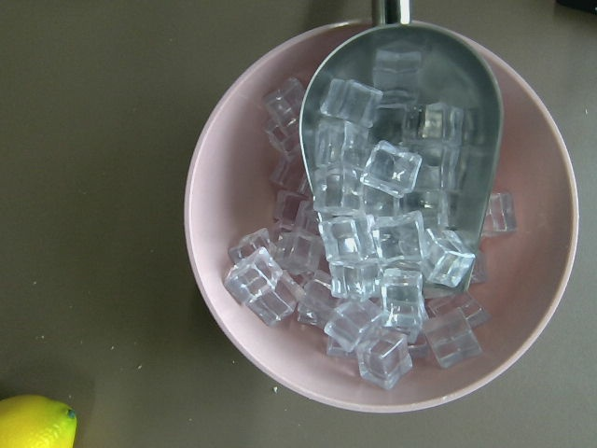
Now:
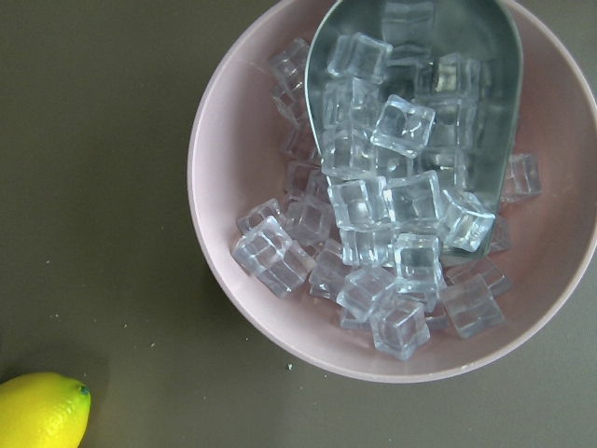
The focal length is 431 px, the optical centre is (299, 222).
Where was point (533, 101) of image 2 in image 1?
[510, 145]
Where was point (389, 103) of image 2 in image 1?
[379, 147]
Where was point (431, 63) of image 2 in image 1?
[418, 110]
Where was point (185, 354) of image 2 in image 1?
[171, 376]
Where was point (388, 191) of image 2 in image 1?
[376, 231]
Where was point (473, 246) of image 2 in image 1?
[454, 282]
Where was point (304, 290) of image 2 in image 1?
[292, 318]
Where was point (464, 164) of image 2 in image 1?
[447, 203]
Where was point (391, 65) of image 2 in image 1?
[380, 108]
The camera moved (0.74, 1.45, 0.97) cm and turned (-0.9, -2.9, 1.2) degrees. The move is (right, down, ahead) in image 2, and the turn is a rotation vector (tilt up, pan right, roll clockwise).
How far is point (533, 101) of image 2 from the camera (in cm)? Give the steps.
In image 1: (510, 145)
Lens distortion: small
With the camera's turn undone = (510, 145) rotated by (0.9, 2.9, -1.2) degrees = (537, 131)
Disparity in y = 131 - 101 = 30 px
Pixels from centre = 131 - 222 = -91 px
Depth = (focal length * move down - pixels from centre * move ahead) / disparity = (431 * 1.45 - (-91) * 0.97) / 30 = (624.95 - (-88.27)) / 30 = 713.22 / 30 = 23.8 cm
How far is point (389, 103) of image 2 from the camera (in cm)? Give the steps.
In image 1: (379, 147)
Lens distortion: small
With the camera's turn undone = (379, 147) rotated by (0.9, 2.9, -1.2) degrees = (400, 137)
Disparity in y = 137 - 103 = 34 px
Pixels from centre = 137 - 222 = -85 px
Depth = (focal length * move down - pixels from centre * move ahead) / disparity = (431 * 1.45 - (-85) * 0.97) / 34 = (624.95 - (-82.45)) / 34 = 707.4 / 34 = 20.8 cm
